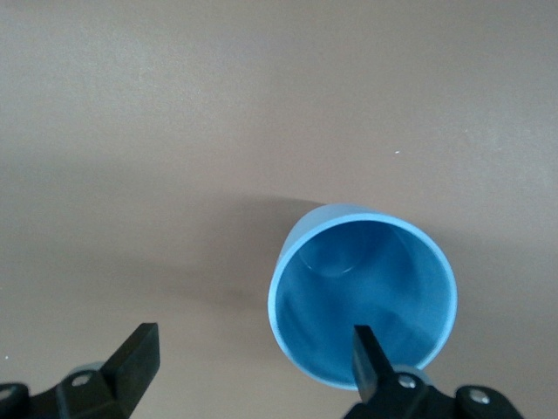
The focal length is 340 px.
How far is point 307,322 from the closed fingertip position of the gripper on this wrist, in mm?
33

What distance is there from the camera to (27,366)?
0.266 meters

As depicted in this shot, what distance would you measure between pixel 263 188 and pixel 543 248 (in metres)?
0.206

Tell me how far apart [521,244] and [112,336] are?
31.4 centimetres

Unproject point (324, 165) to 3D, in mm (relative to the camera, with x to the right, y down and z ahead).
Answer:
(30, -32, 235)

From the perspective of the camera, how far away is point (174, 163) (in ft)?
0.777

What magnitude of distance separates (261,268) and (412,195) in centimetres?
12.0

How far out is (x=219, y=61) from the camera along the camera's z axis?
225 millimetres

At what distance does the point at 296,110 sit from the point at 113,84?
4.95 inches

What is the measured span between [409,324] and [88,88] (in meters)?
0.249

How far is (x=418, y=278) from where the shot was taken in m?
0.169

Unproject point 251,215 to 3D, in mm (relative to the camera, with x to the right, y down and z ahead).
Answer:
(-21, 3, 242)

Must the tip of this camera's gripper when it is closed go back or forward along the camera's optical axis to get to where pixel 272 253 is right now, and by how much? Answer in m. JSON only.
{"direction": "forward", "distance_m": 0.082}

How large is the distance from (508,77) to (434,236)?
4.58 inches

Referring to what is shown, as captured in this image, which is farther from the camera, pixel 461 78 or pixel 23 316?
pixel 23 316

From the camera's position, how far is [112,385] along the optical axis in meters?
0.112

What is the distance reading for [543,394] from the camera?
260 mm

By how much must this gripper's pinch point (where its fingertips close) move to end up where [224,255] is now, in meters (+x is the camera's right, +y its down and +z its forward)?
(-0.031, -0.027, 0.083)

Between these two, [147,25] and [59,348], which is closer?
[147,25]

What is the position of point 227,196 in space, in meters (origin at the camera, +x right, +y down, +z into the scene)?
(-0.038, -0.010, 0.240)

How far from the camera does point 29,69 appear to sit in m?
0.228

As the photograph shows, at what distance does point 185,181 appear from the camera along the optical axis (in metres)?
0.239

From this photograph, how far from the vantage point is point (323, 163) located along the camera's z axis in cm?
23.5

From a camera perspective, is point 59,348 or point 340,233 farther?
point 59,348

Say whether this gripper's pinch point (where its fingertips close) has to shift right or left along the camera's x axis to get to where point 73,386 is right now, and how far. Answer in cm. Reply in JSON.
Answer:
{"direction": "left", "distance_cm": 5.2}
